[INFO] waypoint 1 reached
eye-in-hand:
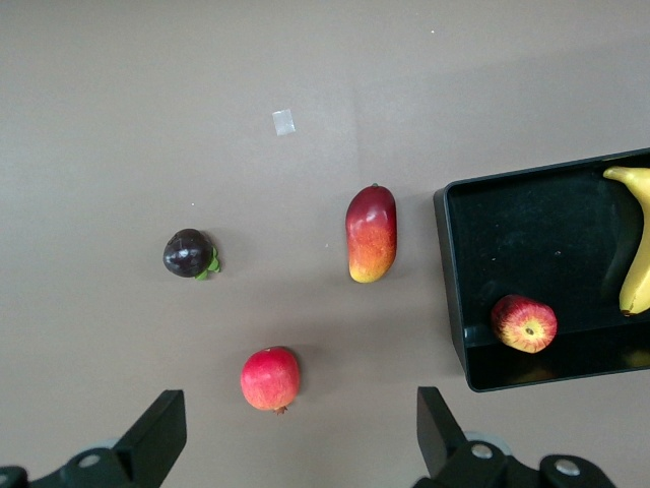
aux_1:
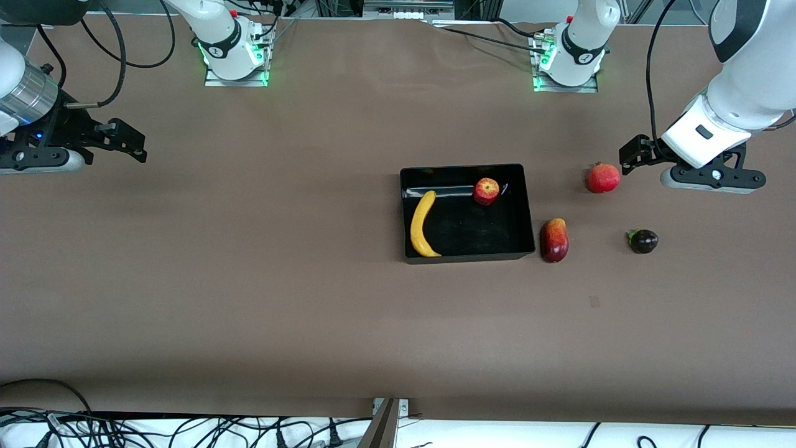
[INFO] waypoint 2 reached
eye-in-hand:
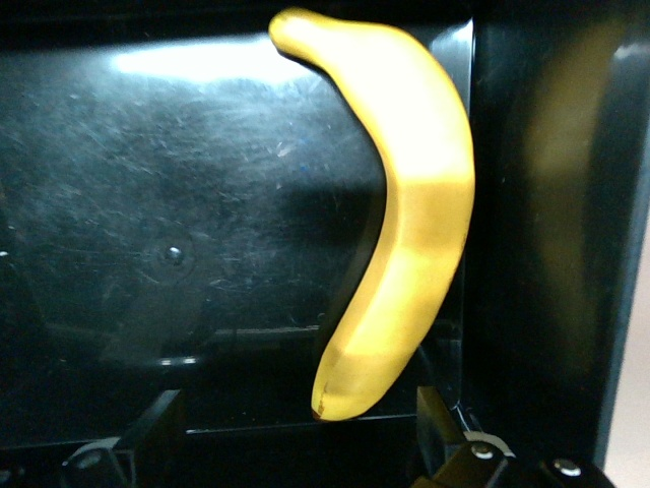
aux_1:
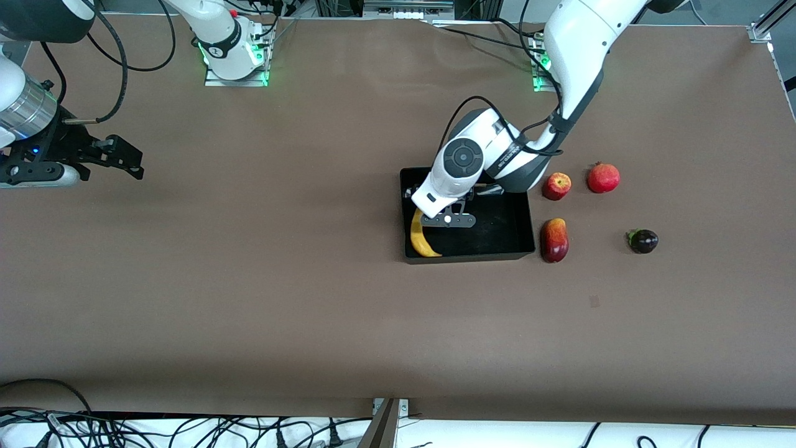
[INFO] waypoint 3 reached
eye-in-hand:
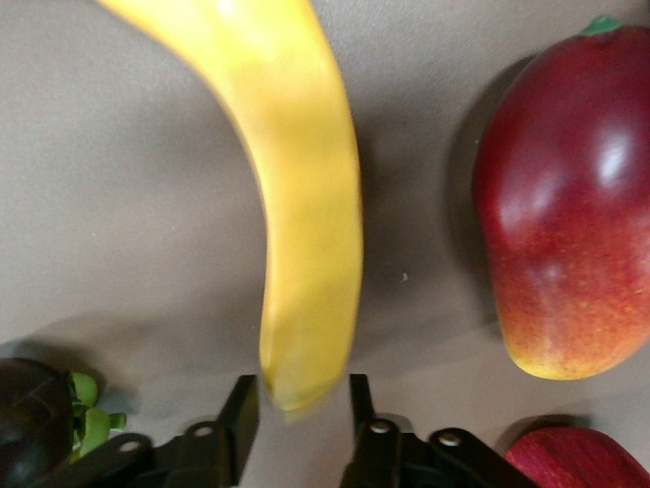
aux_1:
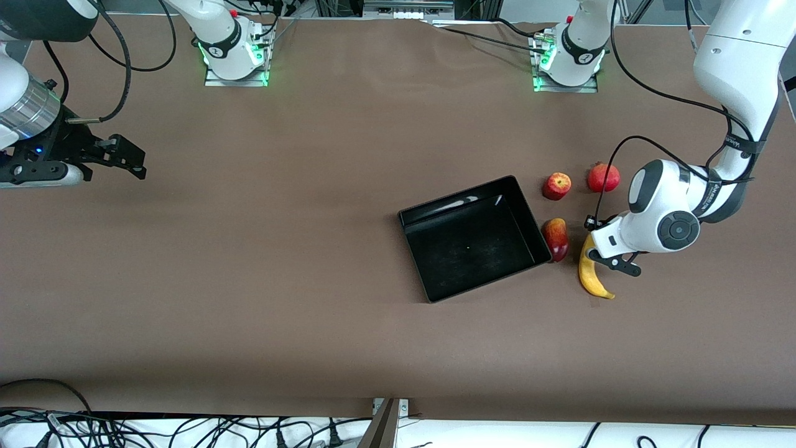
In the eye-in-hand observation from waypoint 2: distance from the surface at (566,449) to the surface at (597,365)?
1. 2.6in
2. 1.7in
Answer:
2.
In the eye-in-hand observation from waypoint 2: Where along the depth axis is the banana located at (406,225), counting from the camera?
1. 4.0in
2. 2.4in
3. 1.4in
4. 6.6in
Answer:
4.
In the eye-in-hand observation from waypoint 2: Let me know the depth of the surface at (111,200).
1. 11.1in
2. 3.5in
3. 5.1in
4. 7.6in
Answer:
4.
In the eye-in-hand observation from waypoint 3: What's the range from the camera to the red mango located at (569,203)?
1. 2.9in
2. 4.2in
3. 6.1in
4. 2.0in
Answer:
2.
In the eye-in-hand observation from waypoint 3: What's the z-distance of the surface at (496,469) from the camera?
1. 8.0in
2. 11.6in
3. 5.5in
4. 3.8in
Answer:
4.
